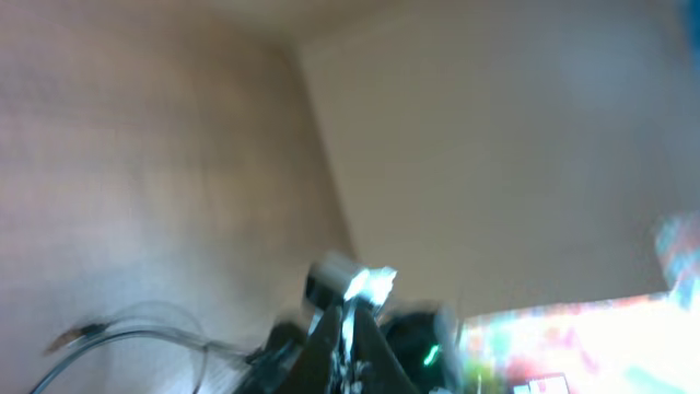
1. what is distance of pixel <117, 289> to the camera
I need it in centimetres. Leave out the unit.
33.7
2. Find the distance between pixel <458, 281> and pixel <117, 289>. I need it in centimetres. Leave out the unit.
71.8
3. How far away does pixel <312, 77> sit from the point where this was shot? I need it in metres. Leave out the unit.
0.912
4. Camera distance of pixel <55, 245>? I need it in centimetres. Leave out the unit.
29.9
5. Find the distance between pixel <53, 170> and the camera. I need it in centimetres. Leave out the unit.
31.2
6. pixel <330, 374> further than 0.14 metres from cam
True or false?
false
